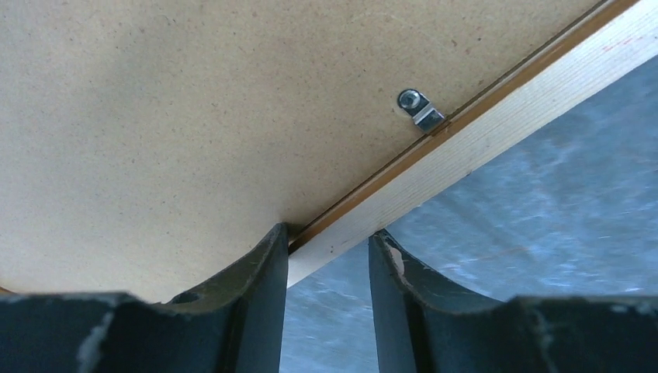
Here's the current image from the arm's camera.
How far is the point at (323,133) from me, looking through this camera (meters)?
0.124 meters.
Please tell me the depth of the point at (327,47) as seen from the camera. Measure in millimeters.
105 millimeters.
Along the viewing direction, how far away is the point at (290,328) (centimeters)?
23.2 centimeters.
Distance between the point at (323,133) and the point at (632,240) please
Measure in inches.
5.4 inches.
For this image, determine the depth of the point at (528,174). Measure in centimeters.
12.7 centimeters.
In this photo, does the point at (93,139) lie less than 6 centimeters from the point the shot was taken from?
No.
